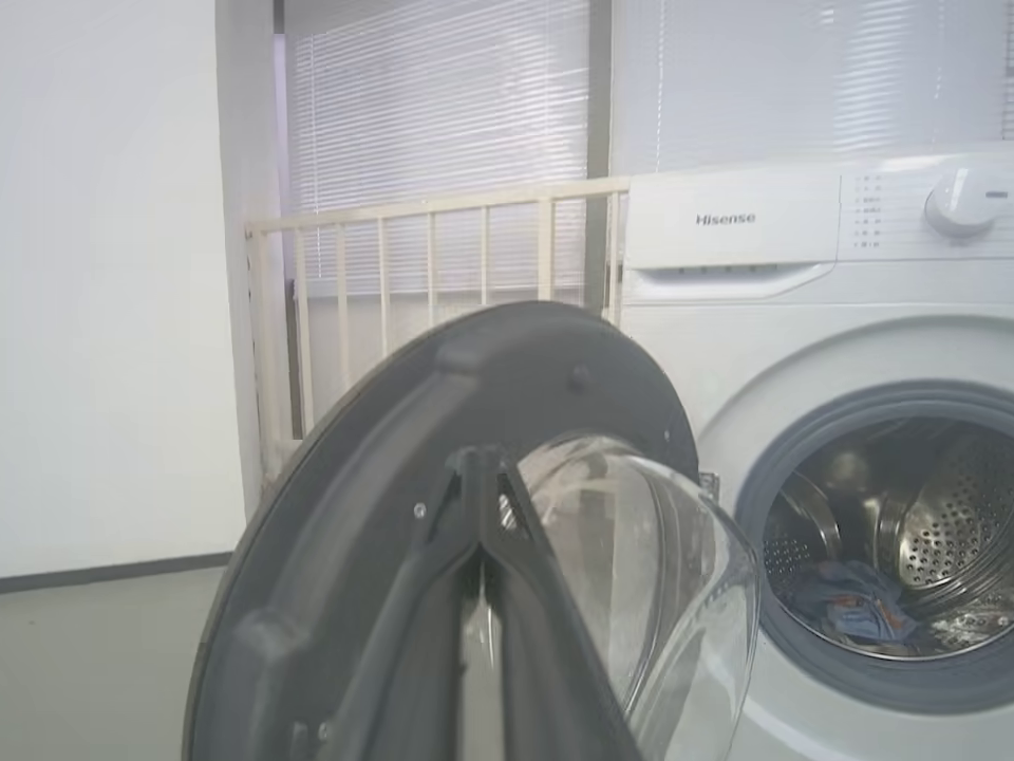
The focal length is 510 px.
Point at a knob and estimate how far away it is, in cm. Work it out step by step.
Position in the image: (966, 202)
Edge pixels: (940, 232), (988, 174)
Apparent size = sqrt((988 - 940)**2 + (232 - 174)**2) = 75 px
Physical size ~ 5.7 cm
Depth = focal length * physical size / apparent size = 510 * 5.7 / 75 = 38.8 cm
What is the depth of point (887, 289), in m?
0.430
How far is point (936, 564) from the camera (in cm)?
67.4
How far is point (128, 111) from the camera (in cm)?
109.3
